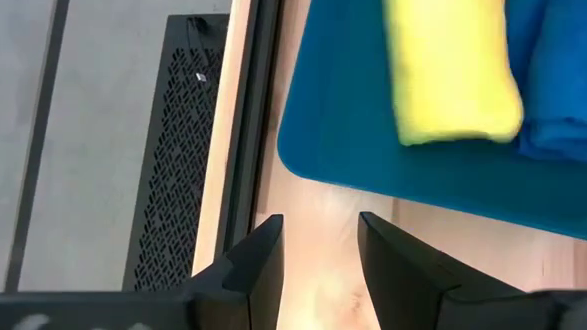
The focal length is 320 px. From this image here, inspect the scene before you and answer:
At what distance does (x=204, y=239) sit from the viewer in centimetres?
22.5

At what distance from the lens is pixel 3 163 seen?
140.7cm

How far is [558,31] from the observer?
172 mm

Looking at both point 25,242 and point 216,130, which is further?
point 25,242

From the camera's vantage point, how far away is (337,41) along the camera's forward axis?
0.736 feet

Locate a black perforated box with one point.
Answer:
[171, 138]

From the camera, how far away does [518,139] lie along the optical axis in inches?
7.24

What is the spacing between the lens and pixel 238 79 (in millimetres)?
231

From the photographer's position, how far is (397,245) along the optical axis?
7.9cm

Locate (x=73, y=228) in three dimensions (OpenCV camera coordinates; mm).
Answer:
(-867, 250, 1247)

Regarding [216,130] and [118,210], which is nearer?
[216,130]

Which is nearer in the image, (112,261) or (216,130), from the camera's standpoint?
(216,130)

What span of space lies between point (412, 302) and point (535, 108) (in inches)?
6.22

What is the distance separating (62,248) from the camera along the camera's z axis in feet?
4.10

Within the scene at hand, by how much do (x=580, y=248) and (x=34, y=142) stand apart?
1.72 meters

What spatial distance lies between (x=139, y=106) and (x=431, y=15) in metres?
1.24

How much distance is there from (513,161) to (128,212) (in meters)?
1.24

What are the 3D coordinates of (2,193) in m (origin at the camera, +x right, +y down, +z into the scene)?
(-1.280, 0.125, 1.387)
